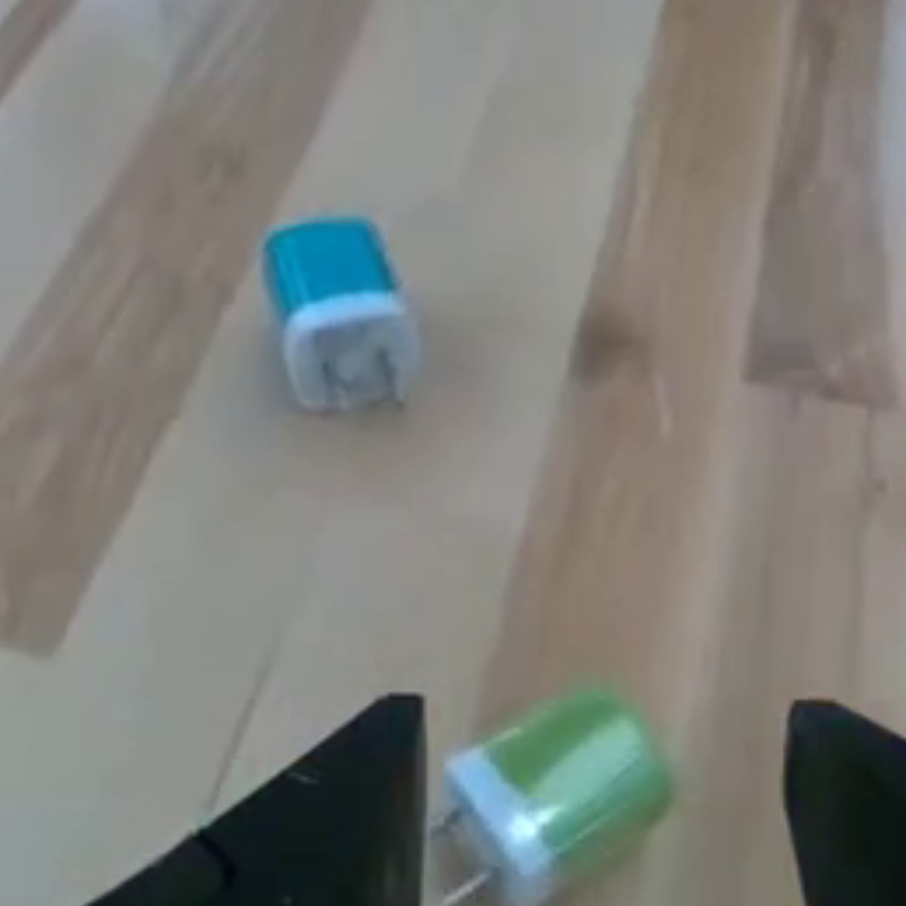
If the image's left-right axis were reversed, which side of the small teal block seen at (x=334, y=309) would the small green block seen at (x=554, y=795) be on: right or left?
left
Of the small teal block seen at (x=334, y=309) or the small green block seen at (x=554, y=795), which would a right-moving sweep hit last?
the small green block
